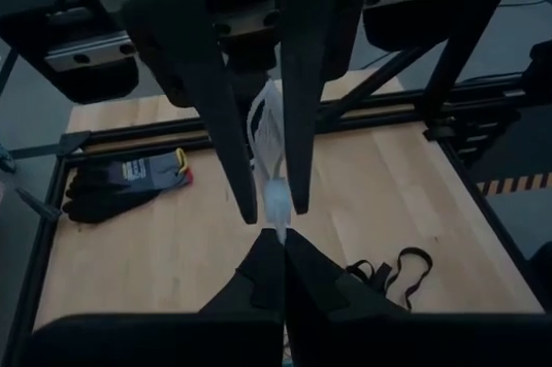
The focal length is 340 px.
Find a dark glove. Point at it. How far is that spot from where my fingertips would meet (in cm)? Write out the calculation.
Where the fingertips would meet: pixel (282, 242), depth ~ 11.0 cm
Dark glove: pixel (112, 187), depth ~ 59.3 cm
Ahead = object depth - fingertip depth = 59.3 - 11.0 = 48.3 cm
Right of the fingertips ~ -25.7 cm
Down from the fingertips ~ -1.4 cm
Straight-line distance = sqrt(ahead**2 + right**2 + down**2) = sqrt(48.3**2 + (-25.7)**2 + (-1.4)**2) = 54.7 cm
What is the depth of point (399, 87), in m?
0.734
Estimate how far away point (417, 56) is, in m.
0.539
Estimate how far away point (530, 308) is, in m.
0.460
